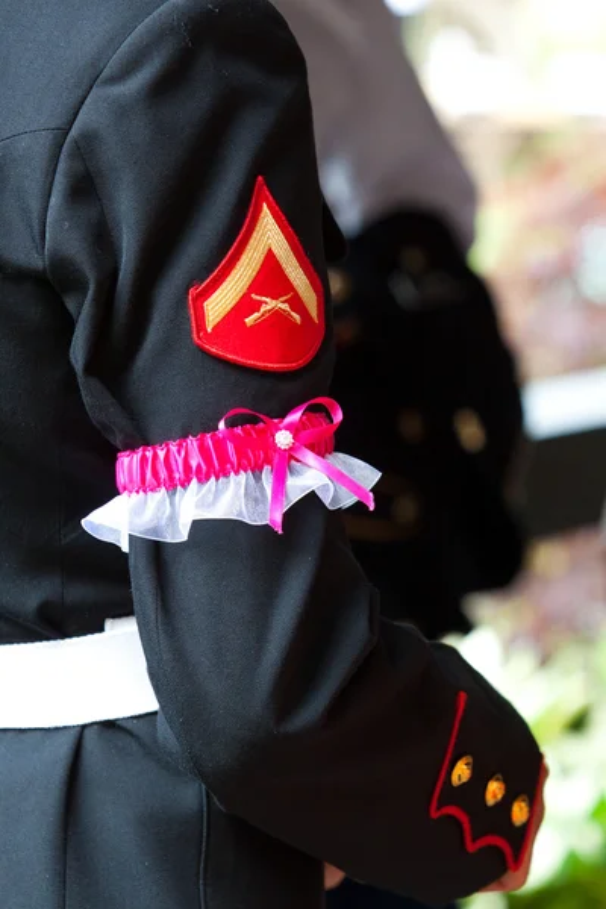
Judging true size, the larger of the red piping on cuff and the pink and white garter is the pink and white garter.
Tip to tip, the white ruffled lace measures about 17 cm.
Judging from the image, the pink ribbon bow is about 9 cm long.
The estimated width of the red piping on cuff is 8 cm.
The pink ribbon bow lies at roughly 115 cm from the camera.
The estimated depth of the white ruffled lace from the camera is 113 cm.
